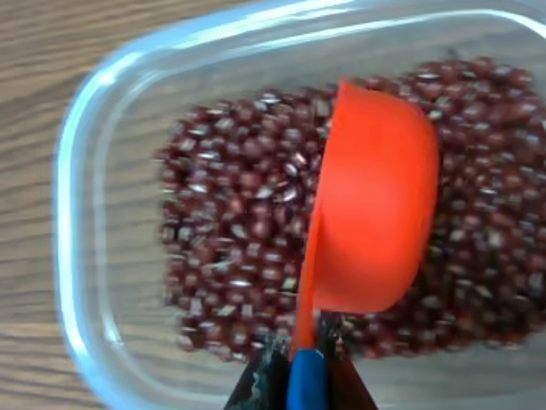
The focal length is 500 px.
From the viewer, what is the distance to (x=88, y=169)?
0.512ft

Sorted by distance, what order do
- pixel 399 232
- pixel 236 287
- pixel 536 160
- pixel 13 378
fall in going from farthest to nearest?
1. pixel 13 378
2. pixel 236 287
3. pixel 536 160
4. pixel 399 232

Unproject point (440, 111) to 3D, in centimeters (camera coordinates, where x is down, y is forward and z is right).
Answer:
(-2.9, 15.0, 5.2)

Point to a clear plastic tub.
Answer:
[82,149]

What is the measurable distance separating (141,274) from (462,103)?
0.153 meters

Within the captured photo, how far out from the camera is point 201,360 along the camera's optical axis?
0.214 metres

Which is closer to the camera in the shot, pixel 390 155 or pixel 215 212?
pixel 390 155

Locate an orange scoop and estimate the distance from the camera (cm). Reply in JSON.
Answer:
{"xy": [376, 203], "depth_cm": 11.2}

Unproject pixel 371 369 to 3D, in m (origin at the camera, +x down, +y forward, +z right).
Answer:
(0.063, 0.189, 0.038)

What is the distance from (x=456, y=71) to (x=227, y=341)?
0.374ft

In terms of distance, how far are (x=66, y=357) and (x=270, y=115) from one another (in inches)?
6.11

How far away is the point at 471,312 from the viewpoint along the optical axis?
0.150 m

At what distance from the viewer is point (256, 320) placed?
169mm

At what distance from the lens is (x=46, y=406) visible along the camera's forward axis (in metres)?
0.245

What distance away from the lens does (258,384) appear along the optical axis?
0.076 meters

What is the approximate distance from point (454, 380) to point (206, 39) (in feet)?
0.475

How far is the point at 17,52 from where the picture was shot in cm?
26.3

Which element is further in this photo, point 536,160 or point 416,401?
point 416,401

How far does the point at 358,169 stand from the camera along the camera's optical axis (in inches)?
4.43
